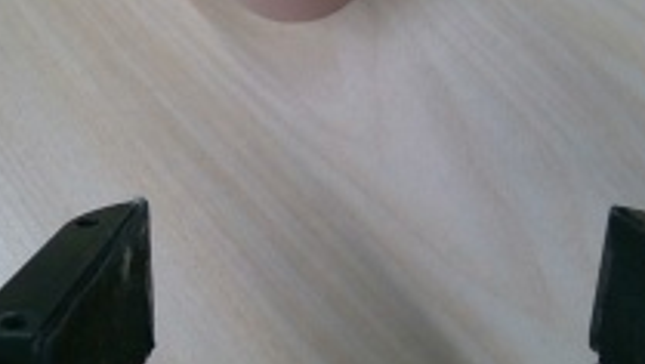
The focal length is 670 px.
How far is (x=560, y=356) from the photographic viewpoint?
155 millimetres

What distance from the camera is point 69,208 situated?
16.8 centimetres

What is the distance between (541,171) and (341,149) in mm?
49

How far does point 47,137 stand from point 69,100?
0.011 meters

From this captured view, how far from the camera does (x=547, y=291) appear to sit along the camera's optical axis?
0.158 metres

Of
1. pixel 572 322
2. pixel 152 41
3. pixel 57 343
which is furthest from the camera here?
pixel 152 41

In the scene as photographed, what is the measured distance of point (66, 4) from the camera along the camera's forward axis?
7.13 inches

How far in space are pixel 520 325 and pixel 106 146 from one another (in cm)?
11.1

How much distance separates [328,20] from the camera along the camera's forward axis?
17.7 cm

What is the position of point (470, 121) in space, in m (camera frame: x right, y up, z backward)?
(0.037, 0.015, -0.169)

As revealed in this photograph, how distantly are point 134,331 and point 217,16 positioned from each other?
0.110 metres

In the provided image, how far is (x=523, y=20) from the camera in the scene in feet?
0.575

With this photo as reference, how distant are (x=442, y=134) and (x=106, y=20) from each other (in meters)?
0.094

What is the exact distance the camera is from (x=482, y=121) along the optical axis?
0.554ft

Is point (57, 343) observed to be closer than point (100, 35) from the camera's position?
Yes

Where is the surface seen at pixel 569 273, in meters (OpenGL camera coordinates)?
(0.058, -0.022, -0.159)

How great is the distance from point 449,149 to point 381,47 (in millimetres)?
32

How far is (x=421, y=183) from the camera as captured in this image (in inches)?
6.52

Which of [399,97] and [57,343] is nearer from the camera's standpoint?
[57,343]

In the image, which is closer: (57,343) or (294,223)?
(57,343)

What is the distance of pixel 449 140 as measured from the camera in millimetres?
168

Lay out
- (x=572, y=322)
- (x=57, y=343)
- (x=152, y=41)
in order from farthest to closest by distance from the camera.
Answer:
(x=152, y=41) > (x=572, y=322) > (x=57, y=343)

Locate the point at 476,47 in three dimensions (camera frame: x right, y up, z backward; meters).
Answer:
(0.040, 0.034, -0.174)
